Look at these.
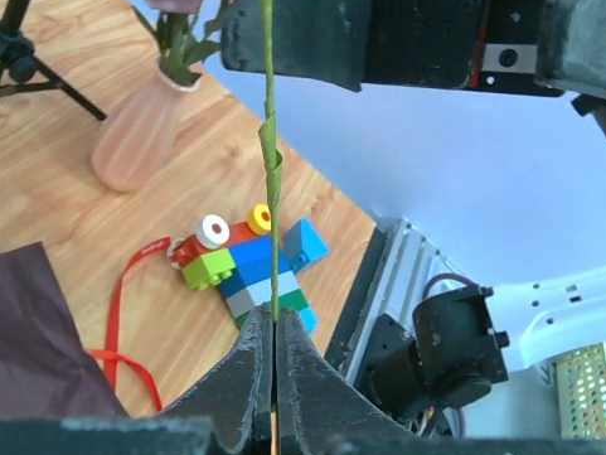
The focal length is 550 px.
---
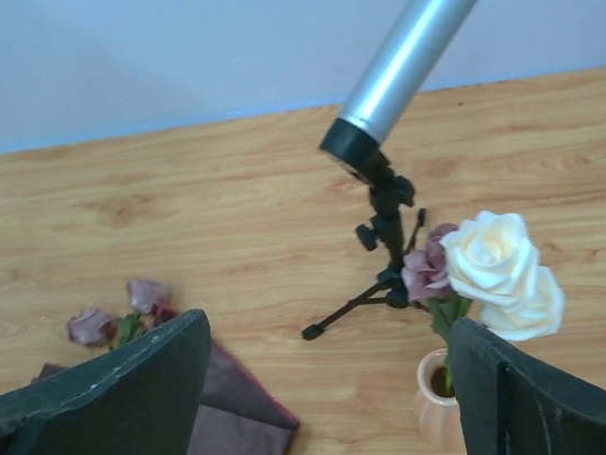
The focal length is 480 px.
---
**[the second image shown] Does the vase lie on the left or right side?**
right

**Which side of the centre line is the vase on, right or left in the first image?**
left

